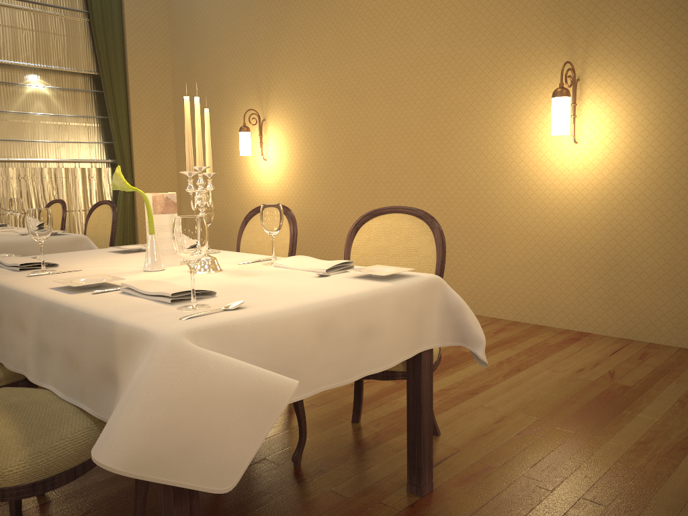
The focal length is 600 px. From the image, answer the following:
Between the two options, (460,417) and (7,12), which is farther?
(7,12)

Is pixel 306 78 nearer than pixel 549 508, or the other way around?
pixel 549 508

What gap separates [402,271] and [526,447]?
3.34 feet

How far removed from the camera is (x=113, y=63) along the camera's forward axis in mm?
6701

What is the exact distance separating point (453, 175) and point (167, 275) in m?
3.09

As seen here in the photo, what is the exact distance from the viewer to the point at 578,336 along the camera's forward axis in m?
3.98

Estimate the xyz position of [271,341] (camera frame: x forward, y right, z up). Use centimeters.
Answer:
(142, -17, -20)

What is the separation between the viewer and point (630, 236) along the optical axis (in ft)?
12.5

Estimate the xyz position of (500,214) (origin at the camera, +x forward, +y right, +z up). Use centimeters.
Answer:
(442, 116, 32)

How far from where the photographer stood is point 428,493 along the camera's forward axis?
2.03m

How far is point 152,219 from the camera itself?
6.94ft

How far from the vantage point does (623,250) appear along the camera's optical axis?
3.85 metres

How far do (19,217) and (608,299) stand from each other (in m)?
5.70

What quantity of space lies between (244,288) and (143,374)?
56 centimetres

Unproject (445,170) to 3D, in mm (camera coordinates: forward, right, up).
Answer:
(4702, 803, 692)

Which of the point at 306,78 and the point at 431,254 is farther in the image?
the point at 306,78

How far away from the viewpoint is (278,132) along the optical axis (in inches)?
236

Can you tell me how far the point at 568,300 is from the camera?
4.14 metres

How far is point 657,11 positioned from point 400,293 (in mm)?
2932

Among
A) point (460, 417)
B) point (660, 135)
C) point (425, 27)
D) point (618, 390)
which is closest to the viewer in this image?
point (460, 417)

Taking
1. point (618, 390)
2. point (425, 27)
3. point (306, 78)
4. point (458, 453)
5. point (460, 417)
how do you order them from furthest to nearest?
point (306, 78), point (425, 27), point (618, 390), point (460, 417), point (458, 453)

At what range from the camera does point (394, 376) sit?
202cm

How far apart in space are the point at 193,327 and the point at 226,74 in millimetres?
5699
